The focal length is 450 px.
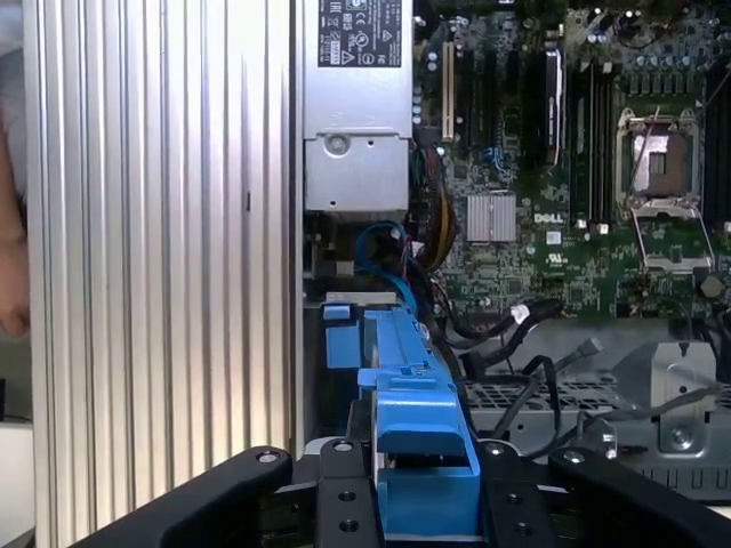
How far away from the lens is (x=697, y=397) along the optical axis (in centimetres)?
30.8

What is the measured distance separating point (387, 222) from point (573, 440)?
20.9 centimetres

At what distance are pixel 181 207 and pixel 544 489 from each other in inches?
16.55

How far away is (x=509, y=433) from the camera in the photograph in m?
0.343

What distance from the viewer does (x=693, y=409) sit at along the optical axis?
1.112 ft

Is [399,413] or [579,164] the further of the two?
[579,164]

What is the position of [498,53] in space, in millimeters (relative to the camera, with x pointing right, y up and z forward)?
(119, 205, 405)

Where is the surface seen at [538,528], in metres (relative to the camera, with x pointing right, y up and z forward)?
(0.031, -0.045, 0.082)

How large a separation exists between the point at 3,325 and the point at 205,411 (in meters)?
0.397

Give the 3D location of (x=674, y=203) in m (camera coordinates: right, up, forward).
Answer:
(0.278, 0.069, 0.404)

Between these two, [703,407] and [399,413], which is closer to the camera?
[399,413]

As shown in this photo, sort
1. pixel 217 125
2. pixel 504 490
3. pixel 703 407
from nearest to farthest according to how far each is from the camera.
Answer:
pixel 504 490 < pixel 703 407 < pixel 217 125

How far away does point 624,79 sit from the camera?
0.404 meters

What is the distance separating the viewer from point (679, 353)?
0.337 metres

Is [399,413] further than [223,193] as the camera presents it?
No

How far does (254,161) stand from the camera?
44.0 cm

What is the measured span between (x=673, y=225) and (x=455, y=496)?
42.2 centimetres

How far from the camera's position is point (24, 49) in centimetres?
43.9

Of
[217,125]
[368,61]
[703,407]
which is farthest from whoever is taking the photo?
[217,125]

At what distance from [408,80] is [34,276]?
1.365 feet

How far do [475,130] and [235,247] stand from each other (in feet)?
0.827

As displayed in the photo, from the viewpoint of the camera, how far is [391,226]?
338 millimetres

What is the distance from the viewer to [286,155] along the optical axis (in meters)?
0.439
